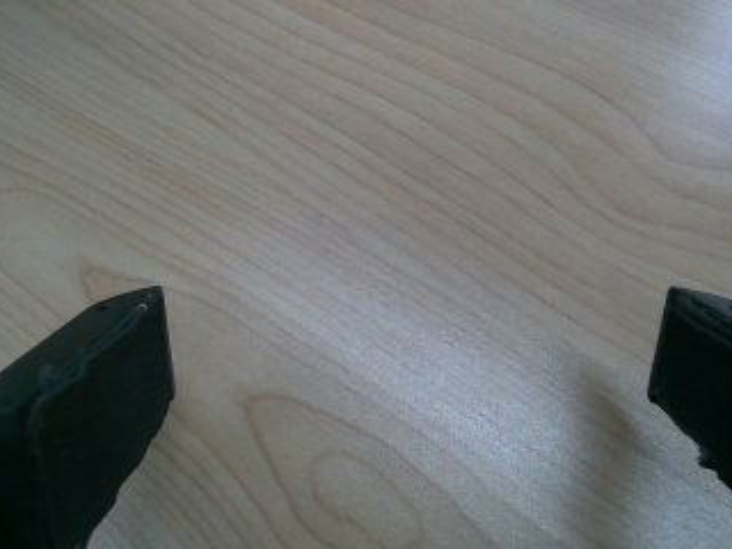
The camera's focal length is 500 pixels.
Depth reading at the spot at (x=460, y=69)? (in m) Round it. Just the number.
0.16
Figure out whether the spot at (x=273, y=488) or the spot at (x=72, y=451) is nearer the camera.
spot at (x=72, y=451)
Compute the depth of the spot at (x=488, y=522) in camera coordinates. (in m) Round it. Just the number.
0.10
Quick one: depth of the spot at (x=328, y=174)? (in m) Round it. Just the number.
0.14
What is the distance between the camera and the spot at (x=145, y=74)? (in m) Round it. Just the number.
0.16
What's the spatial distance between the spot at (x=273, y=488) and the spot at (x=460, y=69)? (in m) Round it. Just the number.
0.13
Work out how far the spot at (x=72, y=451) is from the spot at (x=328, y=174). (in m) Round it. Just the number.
0.10
